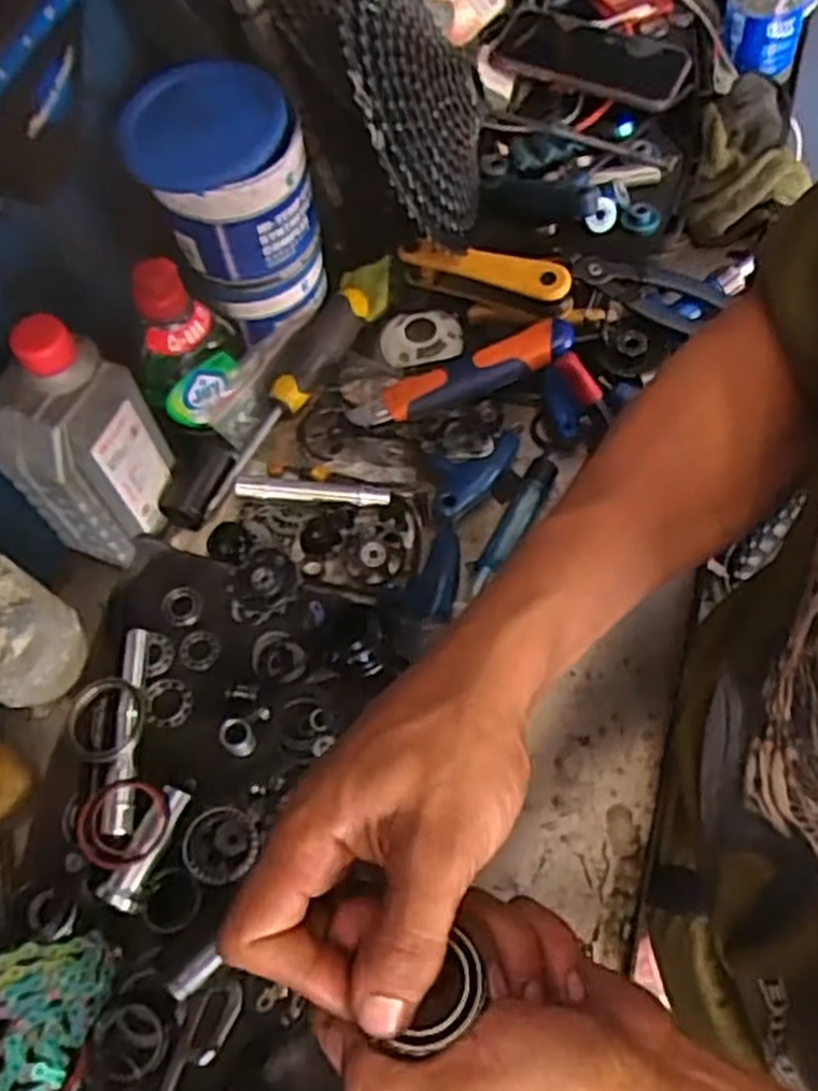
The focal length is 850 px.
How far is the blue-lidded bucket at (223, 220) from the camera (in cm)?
56.3
